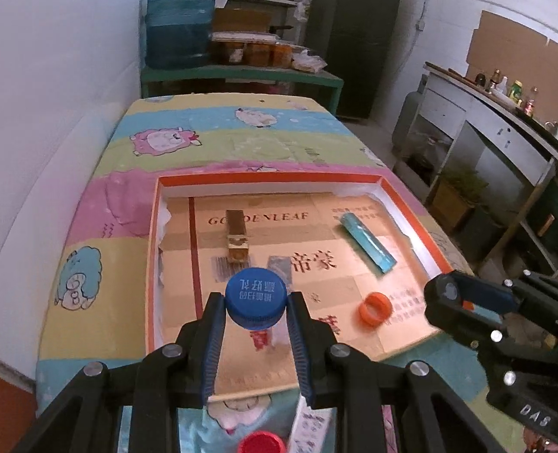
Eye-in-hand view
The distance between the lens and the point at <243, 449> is 126 millimetres.
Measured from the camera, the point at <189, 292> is 208 millimetres away.
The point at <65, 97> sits 216 millimetres from the camera.
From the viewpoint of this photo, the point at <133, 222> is 257 millimetres away.
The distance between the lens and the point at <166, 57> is 761 millimetres.
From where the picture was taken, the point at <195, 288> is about 212 millimetres away.
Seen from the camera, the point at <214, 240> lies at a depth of 253 millimetres.
